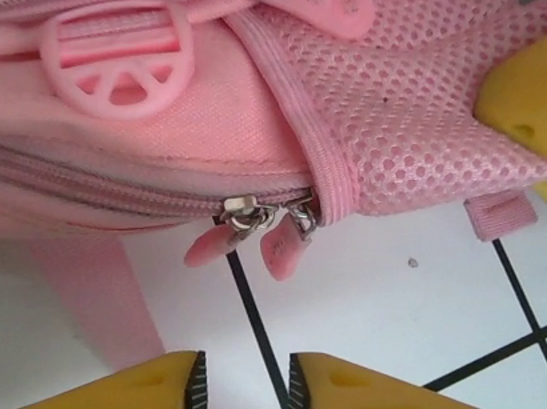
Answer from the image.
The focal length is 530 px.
| fingers to the pink strap @ (87, 269) forward along the gripper's pointing direction | 6.8 centimetres |
| the pink strap @ (87, 269) offset from gripper (L/R) | 5.0 centimetres left |
